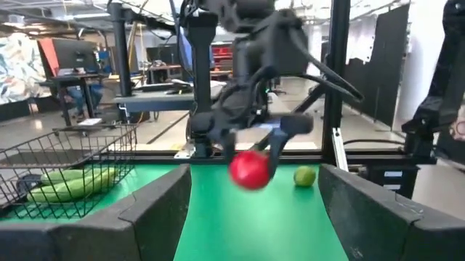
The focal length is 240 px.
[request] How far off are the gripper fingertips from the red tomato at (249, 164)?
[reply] 25.8 cm
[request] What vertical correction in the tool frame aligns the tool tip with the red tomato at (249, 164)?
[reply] 11.5 cm down
